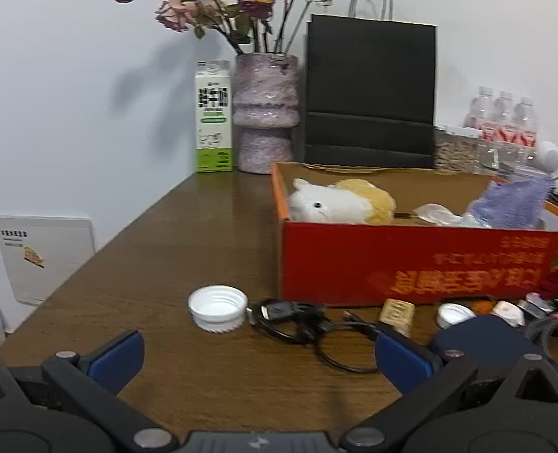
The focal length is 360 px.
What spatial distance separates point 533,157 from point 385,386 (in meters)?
0.796

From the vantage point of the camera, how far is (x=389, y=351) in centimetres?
12.6

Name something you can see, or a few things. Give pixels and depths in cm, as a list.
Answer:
- white cap (217, 307): 25.1 cm
- red box (429, 262): 26.3 cm

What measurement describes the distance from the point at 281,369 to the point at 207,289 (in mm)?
89

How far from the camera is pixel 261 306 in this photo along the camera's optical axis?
0.256m

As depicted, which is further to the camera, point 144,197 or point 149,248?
point 144,197

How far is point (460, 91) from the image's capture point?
72.6 centimetres

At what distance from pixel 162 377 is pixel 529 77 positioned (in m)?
0.965

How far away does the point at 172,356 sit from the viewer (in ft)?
0.728

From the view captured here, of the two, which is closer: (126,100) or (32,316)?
(32,316)

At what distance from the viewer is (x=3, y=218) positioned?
93.7 centimetres

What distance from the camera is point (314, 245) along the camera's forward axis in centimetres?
25.5

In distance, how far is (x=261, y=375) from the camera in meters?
0.209

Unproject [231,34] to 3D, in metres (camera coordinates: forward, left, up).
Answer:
(0.620, 0.085, 0.367)

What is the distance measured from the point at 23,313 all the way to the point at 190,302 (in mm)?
1231

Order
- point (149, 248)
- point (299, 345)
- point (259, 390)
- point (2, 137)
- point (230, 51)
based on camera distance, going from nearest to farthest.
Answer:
point (259, 390) < point (299, 345) < point (149, 248) < point (230, 51) < point (2, 137)

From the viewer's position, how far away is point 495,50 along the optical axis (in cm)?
67.8

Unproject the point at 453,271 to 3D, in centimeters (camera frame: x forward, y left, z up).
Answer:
(26.7, -14.0, -3.5)
